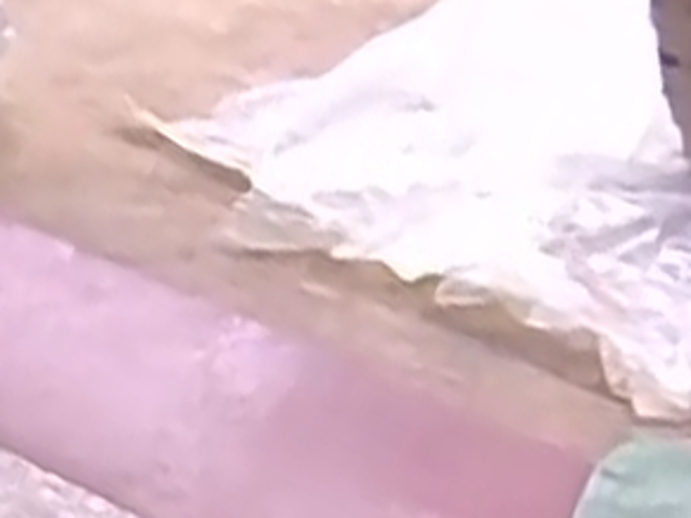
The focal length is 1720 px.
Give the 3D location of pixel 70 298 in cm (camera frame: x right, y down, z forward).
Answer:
(-23.5, 3.3, 146.7)

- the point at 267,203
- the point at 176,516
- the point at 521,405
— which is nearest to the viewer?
the point at 176,516

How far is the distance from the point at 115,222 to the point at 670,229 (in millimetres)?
522

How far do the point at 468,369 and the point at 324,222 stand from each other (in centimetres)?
22.1

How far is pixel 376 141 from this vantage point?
1.680 meters

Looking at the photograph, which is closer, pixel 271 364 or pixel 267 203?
pixel 271 364

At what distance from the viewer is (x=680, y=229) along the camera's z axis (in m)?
1.629

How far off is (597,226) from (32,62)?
0.651 metres

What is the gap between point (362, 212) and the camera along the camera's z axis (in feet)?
5.059

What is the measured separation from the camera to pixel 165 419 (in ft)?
4.214

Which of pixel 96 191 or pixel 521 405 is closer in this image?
pixel 521 405

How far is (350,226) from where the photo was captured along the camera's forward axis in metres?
1.539

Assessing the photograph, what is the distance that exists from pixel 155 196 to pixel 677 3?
53.6 centimetres

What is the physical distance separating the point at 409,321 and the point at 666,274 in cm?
26.2

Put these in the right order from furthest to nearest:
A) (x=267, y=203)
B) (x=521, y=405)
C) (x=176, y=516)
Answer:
(x=267, y=203) → (x=521, y=405) → (x=176, y=516)

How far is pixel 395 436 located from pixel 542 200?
0.417 meters

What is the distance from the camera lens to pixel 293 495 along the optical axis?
1225 mm

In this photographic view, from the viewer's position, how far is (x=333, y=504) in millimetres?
1212

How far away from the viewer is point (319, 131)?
5.468ft

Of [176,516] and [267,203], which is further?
[267,203]

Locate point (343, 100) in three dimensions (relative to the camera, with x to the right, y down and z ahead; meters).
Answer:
(-0.002, -0.156, 1.688)

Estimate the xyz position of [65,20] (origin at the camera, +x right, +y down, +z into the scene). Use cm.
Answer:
(-33.0, -28.1, 201.0)

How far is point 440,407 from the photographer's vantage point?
1.333m
